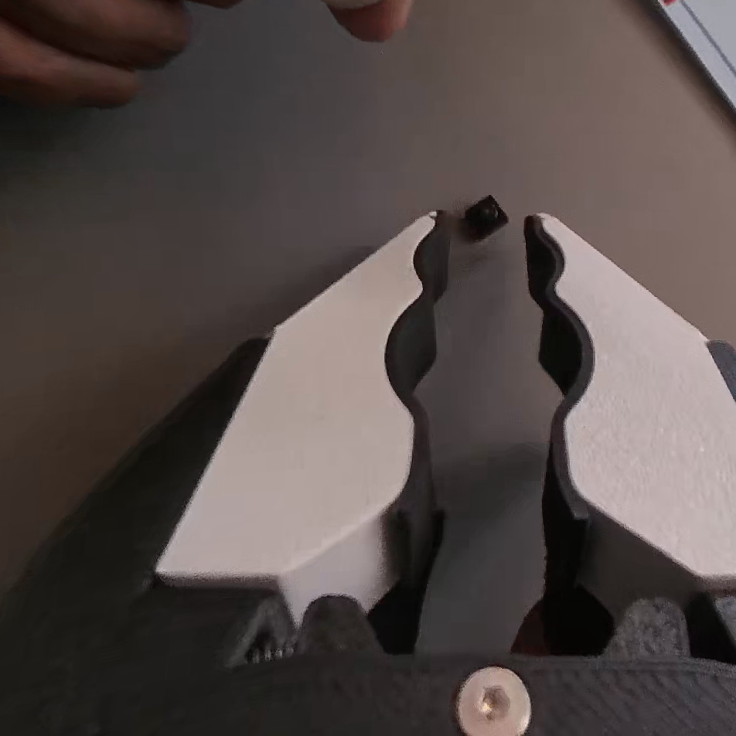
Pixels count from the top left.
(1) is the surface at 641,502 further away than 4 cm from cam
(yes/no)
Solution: Yes.
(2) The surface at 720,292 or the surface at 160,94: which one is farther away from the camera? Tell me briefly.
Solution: Looks like the surface at 160,94.
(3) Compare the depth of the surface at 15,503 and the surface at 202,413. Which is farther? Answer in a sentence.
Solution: It would be the surface at 15,503.
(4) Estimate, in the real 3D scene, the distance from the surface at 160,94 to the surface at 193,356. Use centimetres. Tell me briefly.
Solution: Close to 7.3 cm.
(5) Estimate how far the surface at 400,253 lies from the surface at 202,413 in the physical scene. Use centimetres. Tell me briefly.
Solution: Around 4.7 cm.
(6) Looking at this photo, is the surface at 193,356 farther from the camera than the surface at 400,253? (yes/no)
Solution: Yes.
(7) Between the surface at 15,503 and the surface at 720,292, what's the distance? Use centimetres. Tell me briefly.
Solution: roughly 17.4 cm
